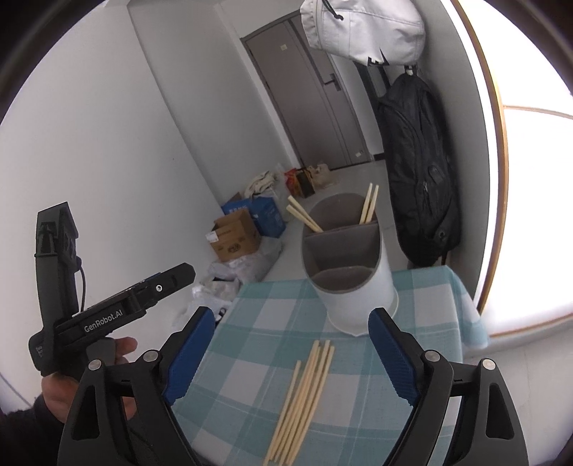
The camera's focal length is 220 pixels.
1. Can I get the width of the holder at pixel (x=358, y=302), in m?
0.107 m
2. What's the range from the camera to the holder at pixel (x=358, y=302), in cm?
26.0 cm
